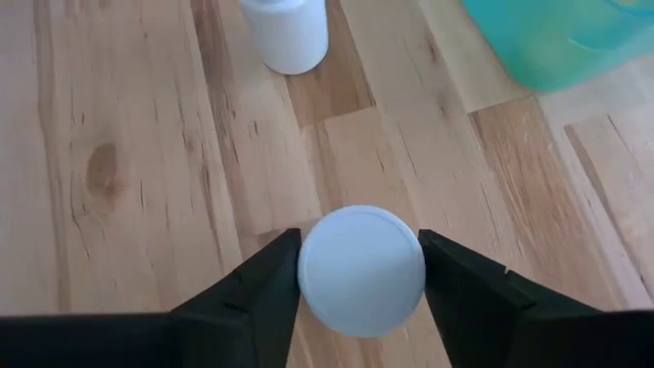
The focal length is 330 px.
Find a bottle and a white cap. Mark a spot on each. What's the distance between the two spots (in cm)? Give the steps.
Bottle: pixel (287, 21), depth ≈ 14.9 cm
White cap: pixel (362, 260), depth ≈ 9.2 cm
Gap across the image ≈ 9.9 cm
Depth gap = 14.9 - 9.2 = 5.7 cm
Total distance = √(gap across the image² + depth gap²) = √(9.9² + 5.7²) = 11.4 cm
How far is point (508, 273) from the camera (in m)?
0.07
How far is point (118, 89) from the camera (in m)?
0.20
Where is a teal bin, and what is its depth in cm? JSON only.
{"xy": [559, 40], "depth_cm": 14.0}
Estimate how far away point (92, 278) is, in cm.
16.8
